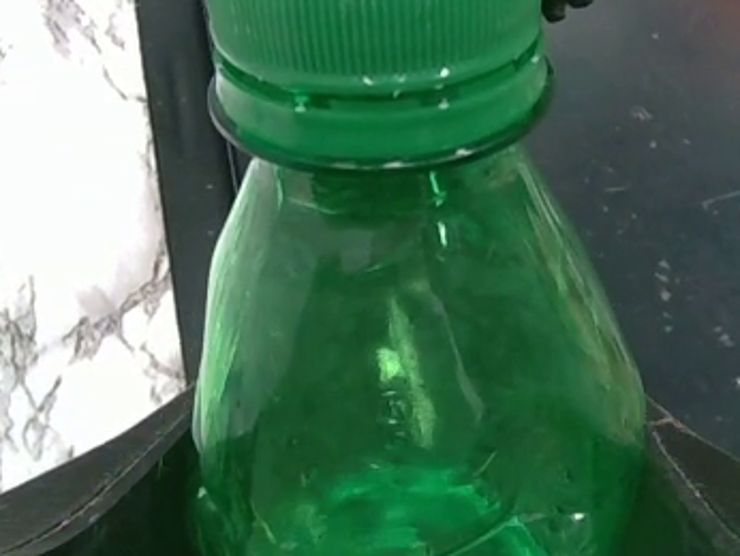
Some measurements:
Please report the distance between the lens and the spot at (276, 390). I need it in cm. 8.4cm
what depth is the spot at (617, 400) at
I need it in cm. 9.6cm
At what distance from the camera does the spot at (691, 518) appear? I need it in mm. 80mm
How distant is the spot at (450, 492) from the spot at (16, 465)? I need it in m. 0.287m
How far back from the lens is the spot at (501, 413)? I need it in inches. 3.3in
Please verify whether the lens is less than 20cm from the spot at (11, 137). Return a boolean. false
